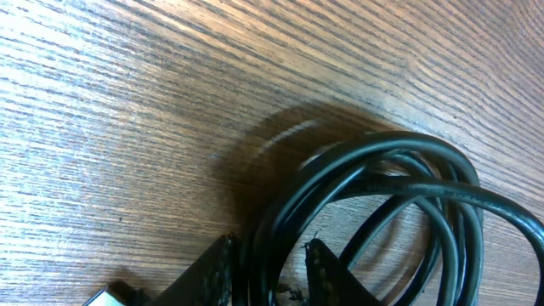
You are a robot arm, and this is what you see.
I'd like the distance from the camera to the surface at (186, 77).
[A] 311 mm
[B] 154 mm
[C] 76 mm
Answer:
[C] 76 mm
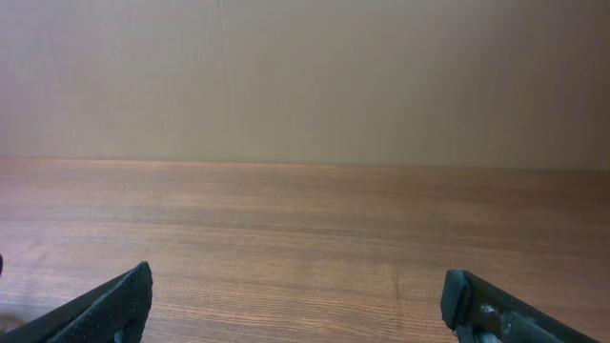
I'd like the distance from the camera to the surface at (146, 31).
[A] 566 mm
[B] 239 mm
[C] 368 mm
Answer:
[A] 566 mm
